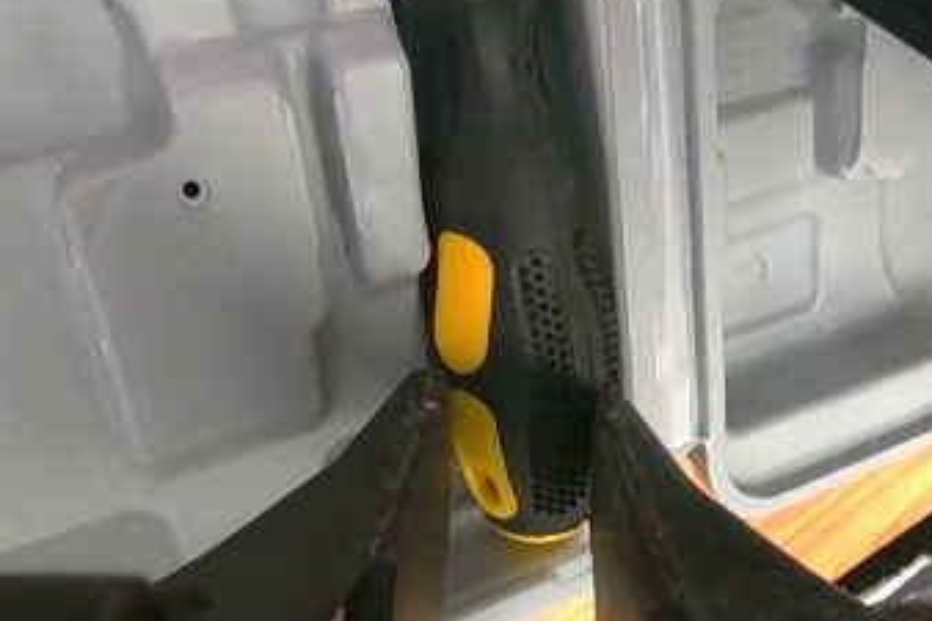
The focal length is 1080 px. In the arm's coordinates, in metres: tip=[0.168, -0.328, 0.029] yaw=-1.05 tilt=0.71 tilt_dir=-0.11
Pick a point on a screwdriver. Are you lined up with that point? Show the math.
Screwdriver: pixel (517, 288)
Spot straight below the gripper: (518, 411)
Error right in the picture ≈ -0.004 m
Error up in the picture ≈ 0.021 m
Picture right, in the arm's axes = (cos(yaw), sin(yaw)) = (cos(-1.05), sin(-1.05)) = (0.498, -0.867)
Picture up, in the arm's axes = (-sin(yaw), cos(yaw)) = (0.867, 0.498)
Move = error right × picture right + error up × picture up = -0.004 × (0.498, -0.867) + 0.021 × (0.867, 0.498) = (0.016, 0.014) m
Goal = tip + move = (0.168, -0.328) + (0.016, 0.014) = (0.184, -0.314) m
Distance to move = √(0.016² + 0.014²) = 0.021 m
Lined up (within 0.02 m)? 0.021 ≥ 0.02, so no
